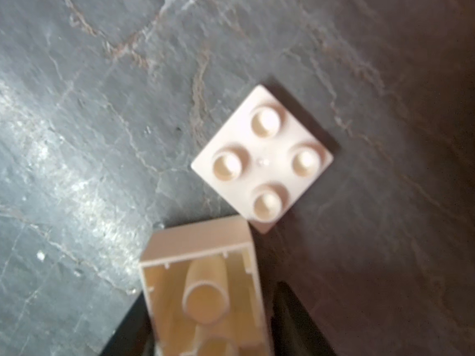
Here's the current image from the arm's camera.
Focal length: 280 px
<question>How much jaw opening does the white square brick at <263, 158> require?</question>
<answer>1.2 in.</answer>
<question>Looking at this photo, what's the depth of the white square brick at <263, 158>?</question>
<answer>3.4 in.</answer>
